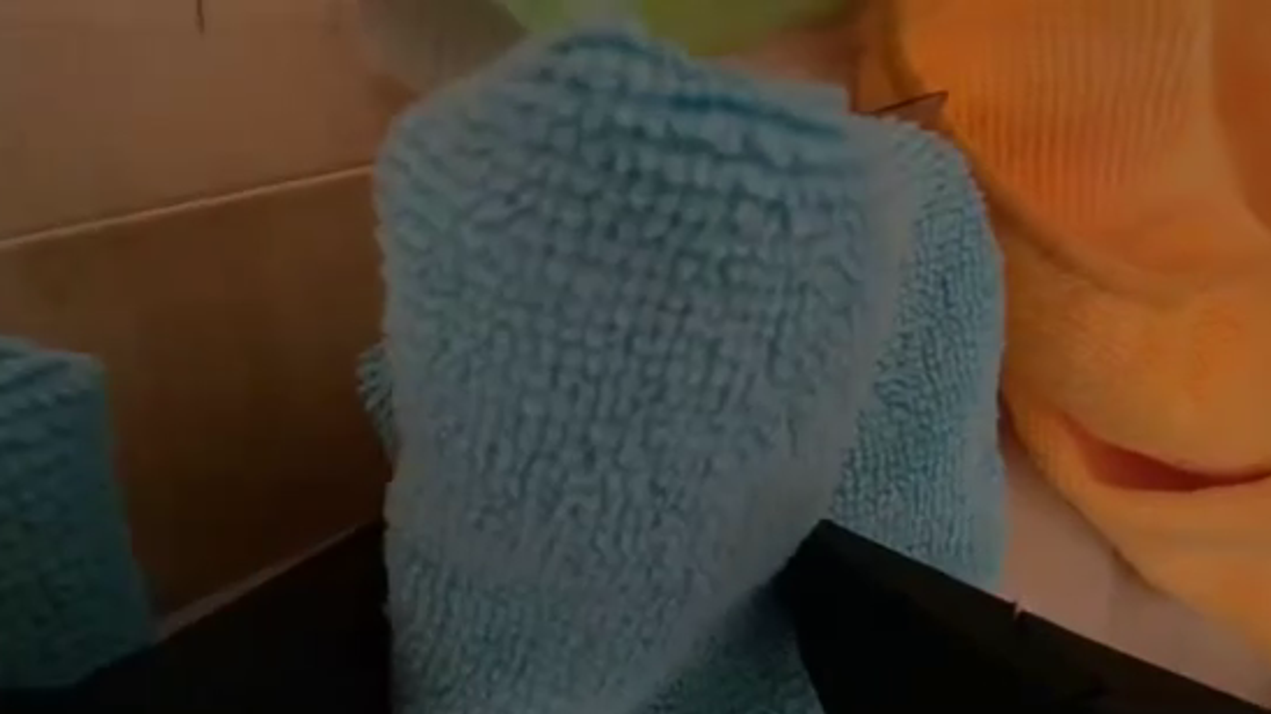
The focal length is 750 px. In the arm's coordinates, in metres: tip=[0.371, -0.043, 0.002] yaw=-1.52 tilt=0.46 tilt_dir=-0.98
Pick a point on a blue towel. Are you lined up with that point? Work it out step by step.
Blue towel: pixel (611, 348)
Spot straight below the gripper: (615, 555)
Gap right in the image: about -0.017 m
Gap up in the image: about 0.031 m
Image right, in the arm's axes = (cos(yaw), sin(yaw)) = (cos(-1.52), sin(-1.52)) = (0.051, -0.999)
Image up, in the arm's axes = (-sin(yaw), cos(yaw)) = (0.999, 0.051)
Move = gap right * image right + gap up * image up = -0.017 * (0.051, -0.999) + 0.031 * (0.999, 0.051) = (0.030, 0.019) m
New position = tip + move = (0.371, -0.043) + (0.030, 0.019) = (0.401, -0.024) m
Length of the move = sqrt(0.030^2 + 0.019^2) = 0.036 m
Lined up (within 0.02 m)? 0.036 >= 0.02, so no
